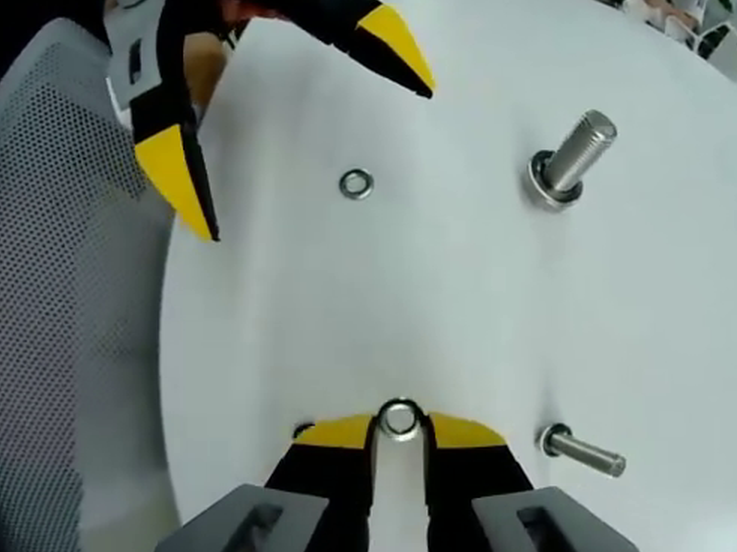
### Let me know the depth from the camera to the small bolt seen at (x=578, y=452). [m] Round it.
About 0.10 m.

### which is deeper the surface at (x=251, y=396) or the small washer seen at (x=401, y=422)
The surface at (x=251, y=396) is the farther one.

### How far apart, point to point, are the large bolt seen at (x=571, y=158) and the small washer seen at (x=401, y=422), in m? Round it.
roughly 0.15 m

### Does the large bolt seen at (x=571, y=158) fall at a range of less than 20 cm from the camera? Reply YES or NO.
YES

